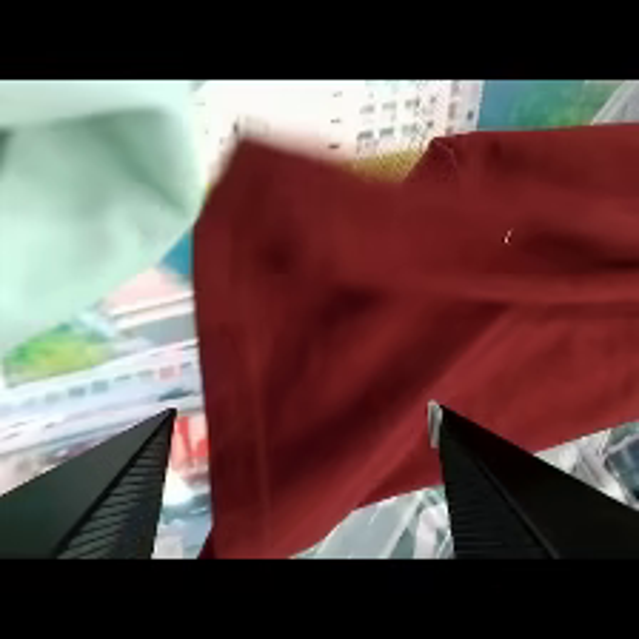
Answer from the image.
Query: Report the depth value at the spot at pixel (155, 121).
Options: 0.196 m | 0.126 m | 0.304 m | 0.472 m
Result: 0.126 m
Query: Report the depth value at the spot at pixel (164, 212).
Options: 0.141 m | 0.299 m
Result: 0.141 m
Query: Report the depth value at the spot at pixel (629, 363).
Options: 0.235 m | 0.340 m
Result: 0.340 m
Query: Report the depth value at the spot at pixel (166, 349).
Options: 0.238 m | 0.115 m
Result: 0.238 m
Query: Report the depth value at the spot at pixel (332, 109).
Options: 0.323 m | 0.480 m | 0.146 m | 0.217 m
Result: 0.217 m
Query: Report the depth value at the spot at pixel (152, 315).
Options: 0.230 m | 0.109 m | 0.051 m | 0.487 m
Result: 0.230 m
